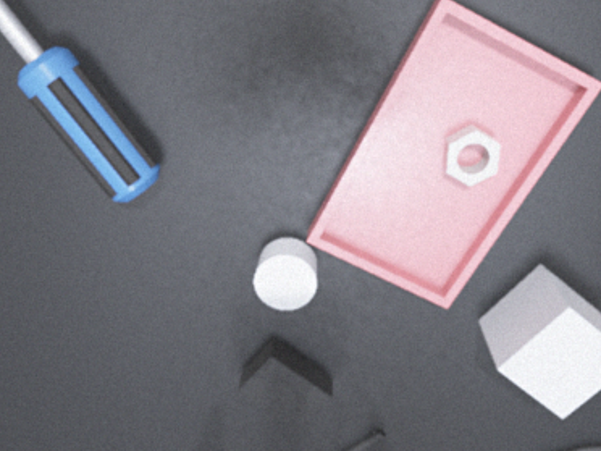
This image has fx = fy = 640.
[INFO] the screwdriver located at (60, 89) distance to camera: 236 millimetres.
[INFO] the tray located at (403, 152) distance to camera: 262 millimetres.
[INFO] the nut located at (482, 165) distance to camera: 256 millimetres.
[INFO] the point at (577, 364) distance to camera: 256 millimetres.
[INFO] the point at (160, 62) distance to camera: 255 millimetres.
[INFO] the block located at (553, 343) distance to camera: 253 millimetres.
